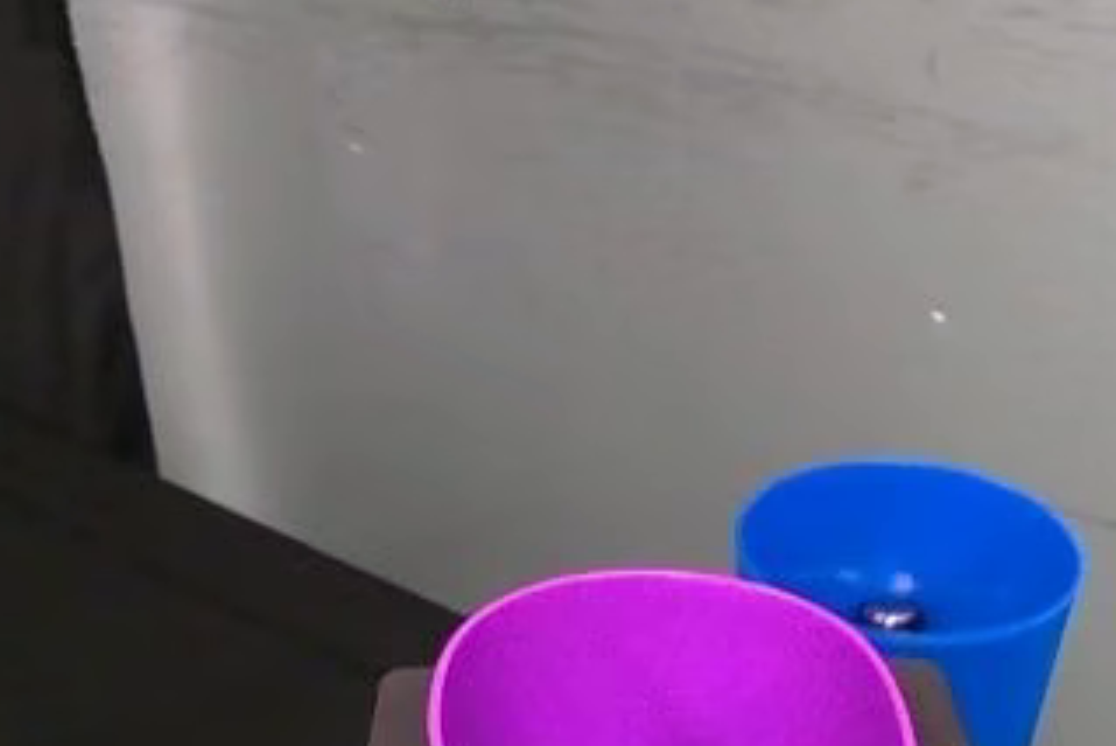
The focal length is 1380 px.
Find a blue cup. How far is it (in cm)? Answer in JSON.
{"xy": [953, 565], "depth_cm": 28.1}
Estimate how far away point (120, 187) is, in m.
1.031
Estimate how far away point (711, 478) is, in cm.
81.4
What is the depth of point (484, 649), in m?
0.159
